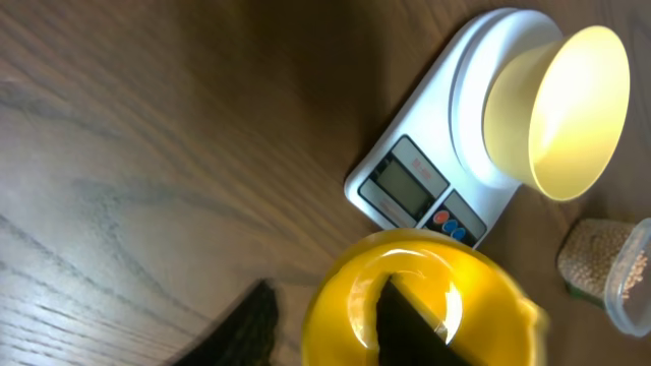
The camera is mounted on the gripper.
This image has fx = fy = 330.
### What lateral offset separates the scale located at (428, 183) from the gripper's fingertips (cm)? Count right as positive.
7.8

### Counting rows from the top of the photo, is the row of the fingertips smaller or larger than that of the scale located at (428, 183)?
larger

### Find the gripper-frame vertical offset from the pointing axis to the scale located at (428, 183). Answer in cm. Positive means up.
-4.2

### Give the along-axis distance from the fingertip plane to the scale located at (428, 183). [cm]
16.1

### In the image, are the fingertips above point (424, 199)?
no

